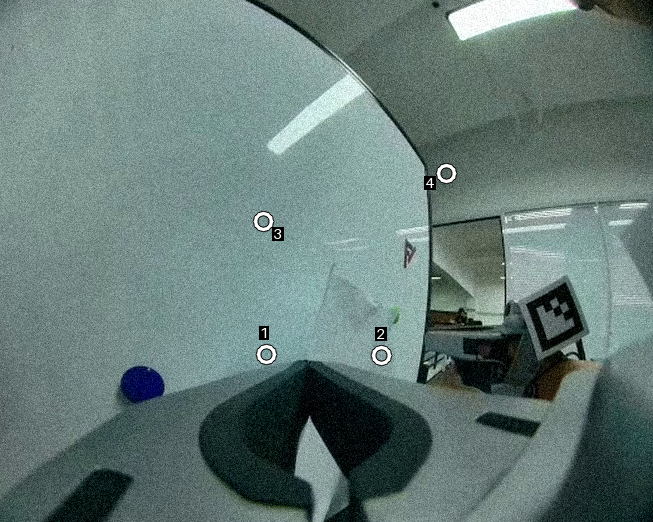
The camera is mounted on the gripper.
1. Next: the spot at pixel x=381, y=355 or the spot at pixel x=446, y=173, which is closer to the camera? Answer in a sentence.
The spot at pixel x=381, y=355 is nearer.
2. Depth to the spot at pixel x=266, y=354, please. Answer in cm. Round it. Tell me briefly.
15 cm.
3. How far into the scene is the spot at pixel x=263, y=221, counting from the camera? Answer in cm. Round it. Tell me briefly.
About 15 cm from the camera.
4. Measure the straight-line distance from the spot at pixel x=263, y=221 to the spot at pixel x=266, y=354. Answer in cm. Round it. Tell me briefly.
About 12 cm apart.
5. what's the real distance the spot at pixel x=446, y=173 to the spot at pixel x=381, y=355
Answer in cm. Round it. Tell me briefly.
Roughly 281 cm in a straight line.
